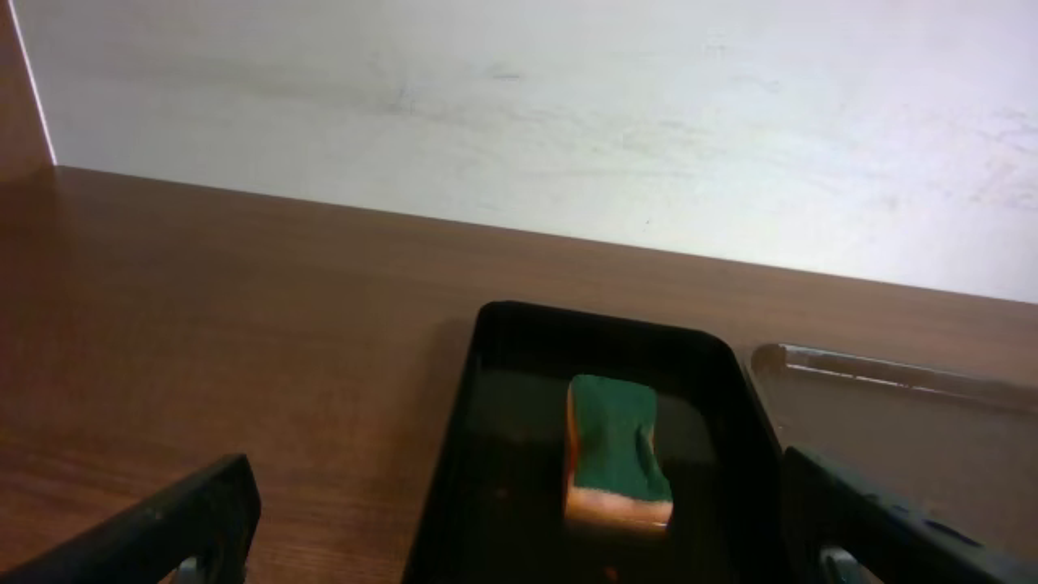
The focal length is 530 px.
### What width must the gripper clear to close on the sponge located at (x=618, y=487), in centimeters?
About 4.9 centimetres.

